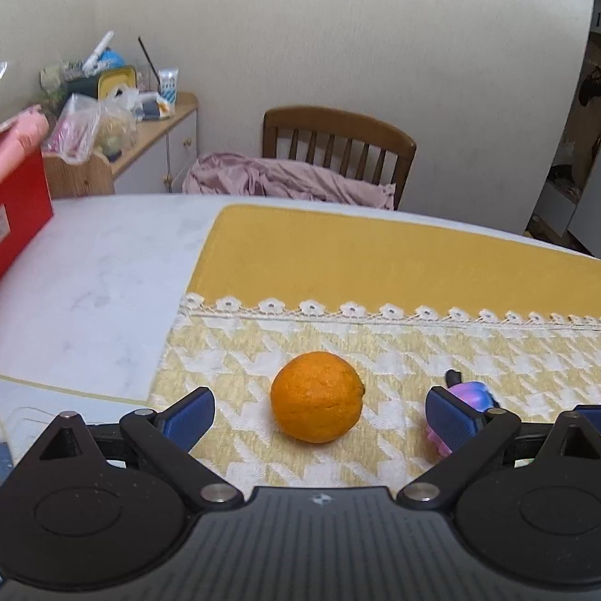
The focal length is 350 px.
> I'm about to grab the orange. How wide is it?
Around 2.1 inches across.
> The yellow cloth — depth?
It's about 14.3 inches away.
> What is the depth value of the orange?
7.1 inches or so.
